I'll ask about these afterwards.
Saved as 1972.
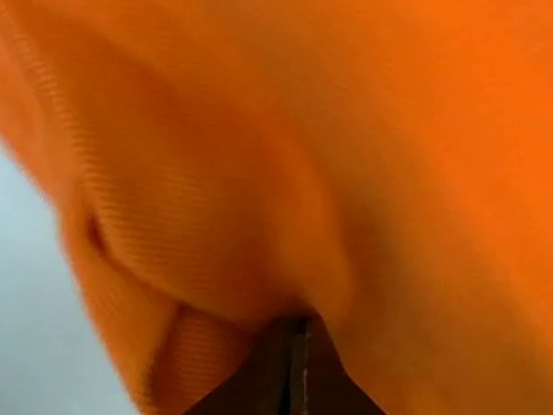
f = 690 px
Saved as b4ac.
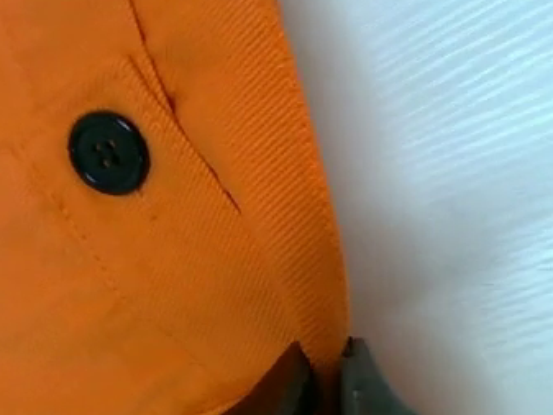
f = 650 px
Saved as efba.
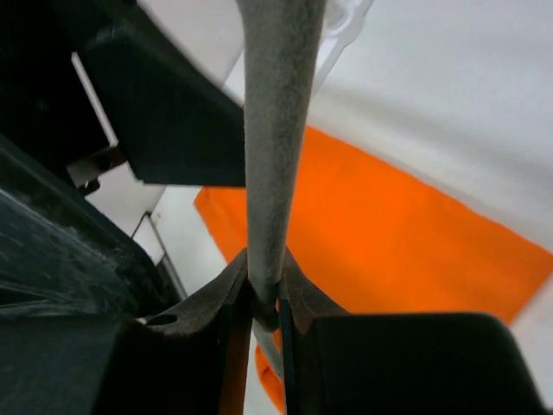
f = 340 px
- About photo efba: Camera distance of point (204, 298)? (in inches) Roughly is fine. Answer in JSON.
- {"result_in": 4}
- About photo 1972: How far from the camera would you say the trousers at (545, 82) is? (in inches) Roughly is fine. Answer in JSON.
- {"result_in": 5}
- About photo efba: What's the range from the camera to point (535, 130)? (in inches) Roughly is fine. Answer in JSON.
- {"result_in": 12}
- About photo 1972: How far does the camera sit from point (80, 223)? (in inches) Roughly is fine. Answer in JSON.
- {"result_in": 6}
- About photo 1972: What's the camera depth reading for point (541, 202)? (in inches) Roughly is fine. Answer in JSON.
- {"result_in": 5}
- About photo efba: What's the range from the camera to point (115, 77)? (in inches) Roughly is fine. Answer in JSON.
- {"result_in": 5}
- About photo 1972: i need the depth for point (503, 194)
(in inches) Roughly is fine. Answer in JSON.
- {"result_in": 5}
